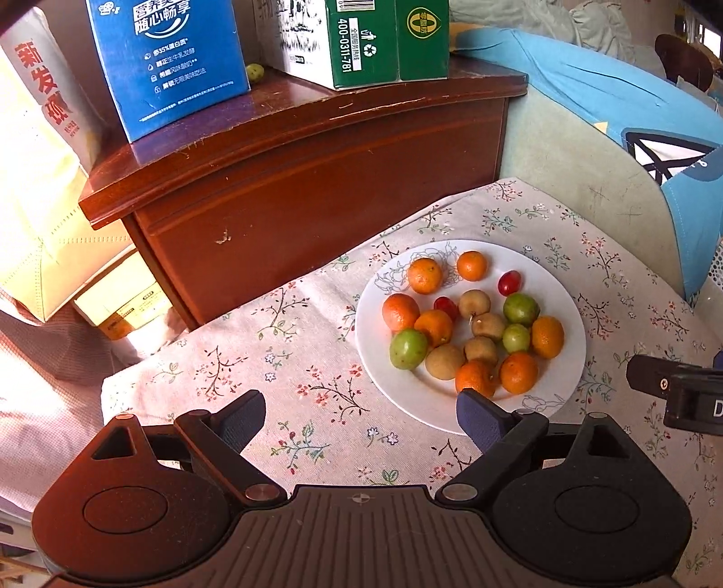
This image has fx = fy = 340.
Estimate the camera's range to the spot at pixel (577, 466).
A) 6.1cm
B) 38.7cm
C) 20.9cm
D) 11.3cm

A) 6.1cm

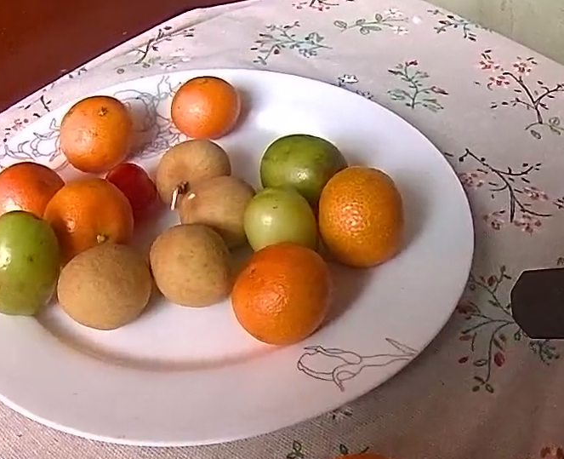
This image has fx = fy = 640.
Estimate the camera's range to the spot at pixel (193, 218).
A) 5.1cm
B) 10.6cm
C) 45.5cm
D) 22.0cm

D) 22.0cm

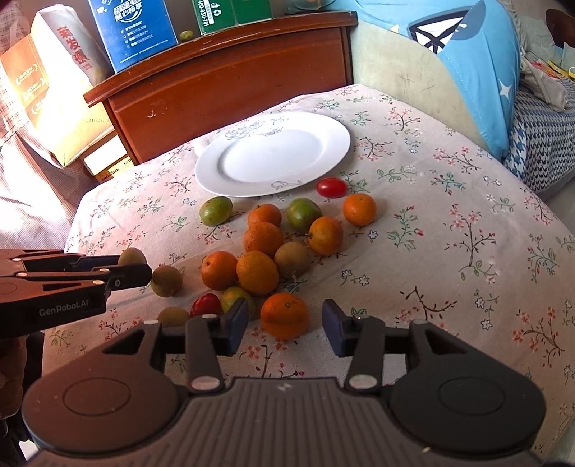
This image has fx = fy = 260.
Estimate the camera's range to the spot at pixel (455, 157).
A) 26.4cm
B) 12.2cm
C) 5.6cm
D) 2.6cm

A) 26.4cm

